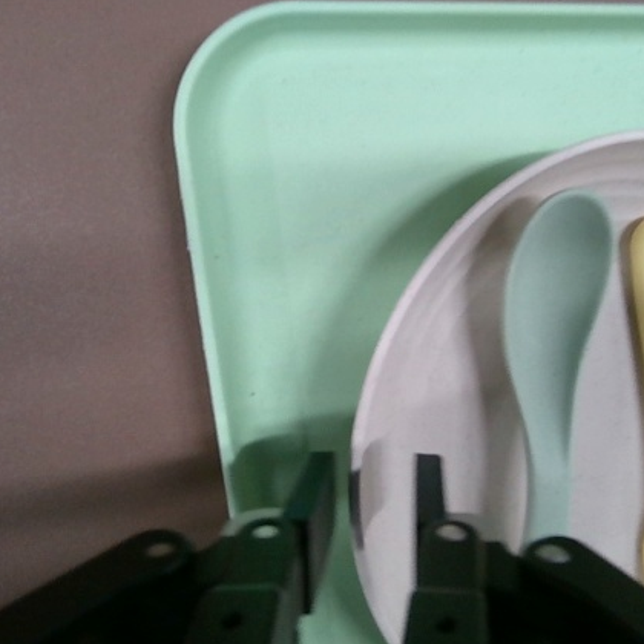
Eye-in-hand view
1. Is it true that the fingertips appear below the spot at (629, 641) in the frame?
No.
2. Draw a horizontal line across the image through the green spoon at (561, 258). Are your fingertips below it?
Yes.
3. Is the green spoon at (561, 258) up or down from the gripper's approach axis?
The gripper should go up.
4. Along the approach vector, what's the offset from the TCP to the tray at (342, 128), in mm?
About 13 millimetres.
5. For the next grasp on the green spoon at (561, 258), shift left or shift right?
Right, judging by the image.
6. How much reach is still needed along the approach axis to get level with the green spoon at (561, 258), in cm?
I'd say 0.7 centimetres.
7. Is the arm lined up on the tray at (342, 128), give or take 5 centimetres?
No
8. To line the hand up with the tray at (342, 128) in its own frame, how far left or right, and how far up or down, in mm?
You'd move 9 millimetres left and 107 millimetres up.
